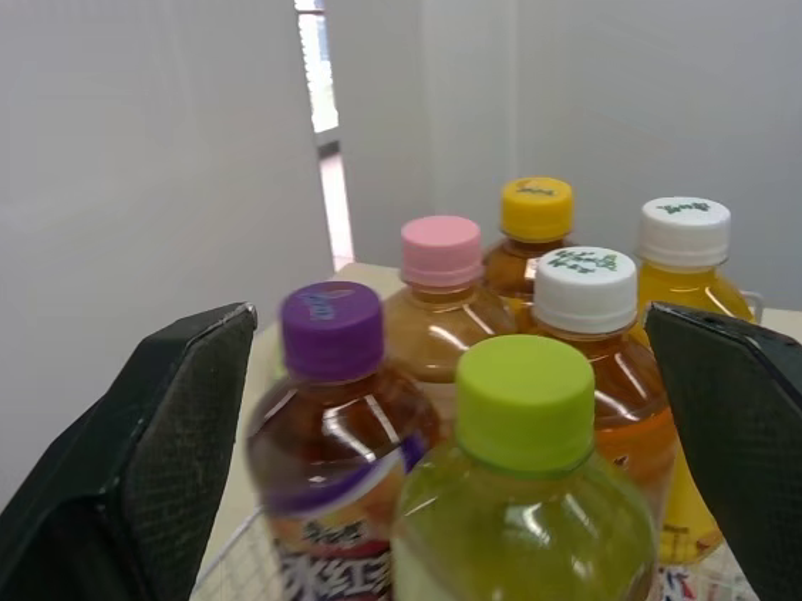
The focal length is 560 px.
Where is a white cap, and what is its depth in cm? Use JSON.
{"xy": [586, 286], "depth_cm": 17.2}
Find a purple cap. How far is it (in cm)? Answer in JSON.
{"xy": [333, 337], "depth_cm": 16.3}
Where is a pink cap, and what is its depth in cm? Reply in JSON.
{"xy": [444, 257], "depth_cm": 20.7}
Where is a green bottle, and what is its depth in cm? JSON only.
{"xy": [516, 517], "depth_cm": 11.7}
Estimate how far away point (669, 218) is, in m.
0.20
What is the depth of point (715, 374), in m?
0.08
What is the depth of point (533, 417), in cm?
11.1
